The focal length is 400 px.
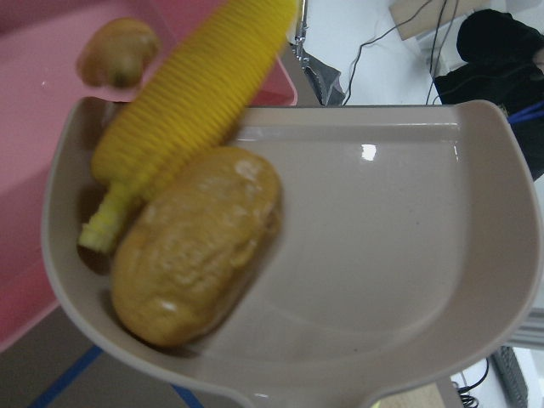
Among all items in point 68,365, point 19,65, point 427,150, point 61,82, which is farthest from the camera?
point 68,365

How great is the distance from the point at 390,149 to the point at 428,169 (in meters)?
0.025

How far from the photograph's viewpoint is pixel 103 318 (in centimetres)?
18.0

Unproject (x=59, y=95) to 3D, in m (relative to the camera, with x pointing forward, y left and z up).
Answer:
(0.298, 0.161, 0.084)

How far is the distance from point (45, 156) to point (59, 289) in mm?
159

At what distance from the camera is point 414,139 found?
0.240 metres

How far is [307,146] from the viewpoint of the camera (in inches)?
9.59

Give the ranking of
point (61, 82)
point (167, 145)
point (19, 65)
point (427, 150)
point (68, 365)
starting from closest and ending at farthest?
point (167, 145), point (427, 150), point (19, 65), point (61, 82), point (68, 365)

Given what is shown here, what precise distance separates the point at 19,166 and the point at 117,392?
0.215 meters

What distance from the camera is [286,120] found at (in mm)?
247

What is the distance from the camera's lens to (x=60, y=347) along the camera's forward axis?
0.317 m

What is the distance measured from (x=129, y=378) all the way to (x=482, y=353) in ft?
1.017

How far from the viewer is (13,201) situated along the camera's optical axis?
11.02 inches

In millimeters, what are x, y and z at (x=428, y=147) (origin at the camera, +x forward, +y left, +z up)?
(238, -94, 35)

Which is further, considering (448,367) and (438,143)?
(438,143)

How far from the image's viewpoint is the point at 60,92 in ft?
0.979

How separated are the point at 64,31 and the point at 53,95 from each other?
0.051 m

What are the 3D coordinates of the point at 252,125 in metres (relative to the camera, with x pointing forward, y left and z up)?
(0.239, 0.012, 0.049)

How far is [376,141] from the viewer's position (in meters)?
0.241

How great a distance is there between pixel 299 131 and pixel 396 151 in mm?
60

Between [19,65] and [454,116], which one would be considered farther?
[19,65]

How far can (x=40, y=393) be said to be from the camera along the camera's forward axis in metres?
0.309
